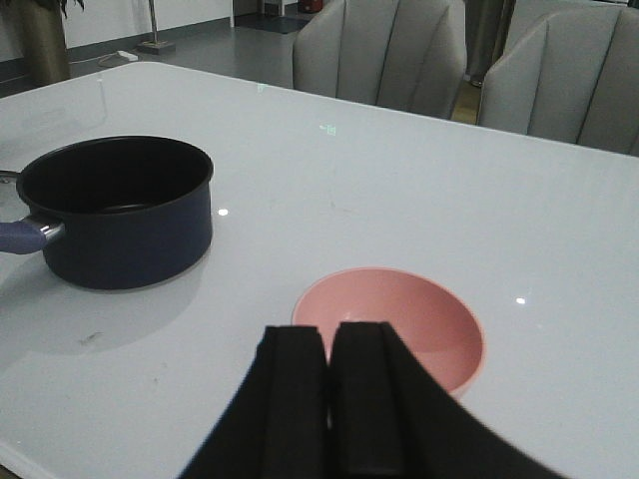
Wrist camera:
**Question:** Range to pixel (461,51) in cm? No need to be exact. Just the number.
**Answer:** 122

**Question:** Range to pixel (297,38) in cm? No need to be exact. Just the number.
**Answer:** 137

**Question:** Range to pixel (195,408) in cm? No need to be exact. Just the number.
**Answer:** 35

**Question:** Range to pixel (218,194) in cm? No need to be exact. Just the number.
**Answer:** 62

